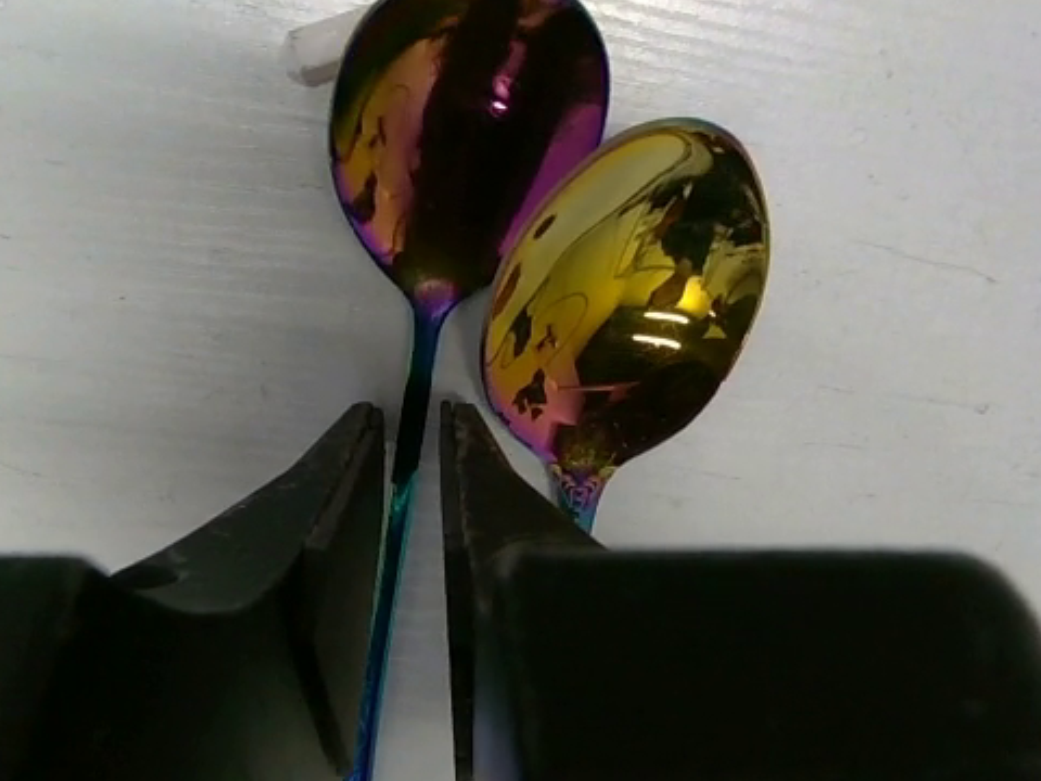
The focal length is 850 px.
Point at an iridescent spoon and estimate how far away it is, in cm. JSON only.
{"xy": [634, 278], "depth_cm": 11.1}
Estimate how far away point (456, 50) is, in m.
0.116
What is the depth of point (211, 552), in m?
0.082
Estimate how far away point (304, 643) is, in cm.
8.3
